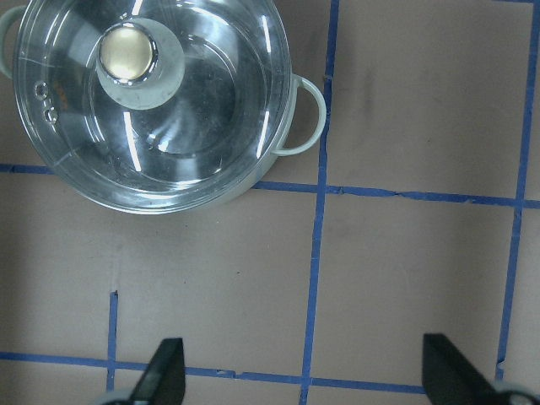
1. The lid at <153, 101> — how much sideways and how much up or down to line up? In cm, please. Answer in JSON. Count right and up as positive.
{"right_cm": -10.4, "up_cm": 11.9}
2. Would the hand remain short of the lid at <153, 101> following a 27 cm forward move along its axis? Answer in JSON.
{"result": false}
